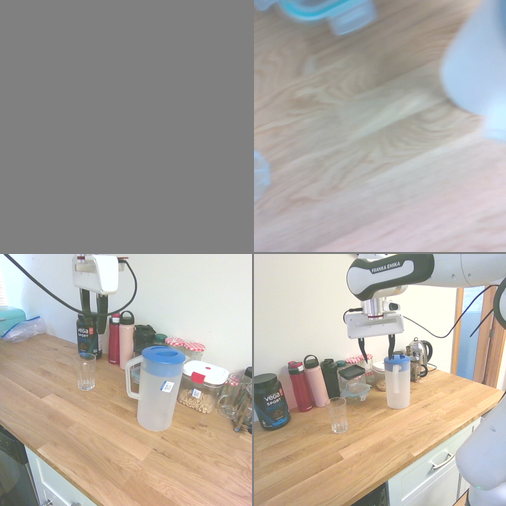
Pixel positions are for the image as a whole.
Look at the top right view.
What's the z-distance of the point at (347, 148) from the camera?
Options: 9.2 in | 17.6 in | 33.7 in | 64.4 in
17.6 in
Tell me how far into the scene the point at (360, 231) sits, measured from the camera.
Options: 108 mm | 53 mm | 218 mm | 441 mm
441 mm
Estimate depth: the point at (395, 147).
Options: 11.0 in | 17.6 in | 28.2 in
17.6 in
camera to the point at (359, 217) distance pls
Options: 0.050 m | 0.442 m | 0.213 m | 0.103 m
0.442 m
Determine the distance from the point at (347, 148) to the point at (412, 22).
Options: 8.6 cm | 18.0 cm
18.0 cm
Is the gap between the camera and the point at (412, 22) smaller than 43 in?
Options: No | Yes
Yes
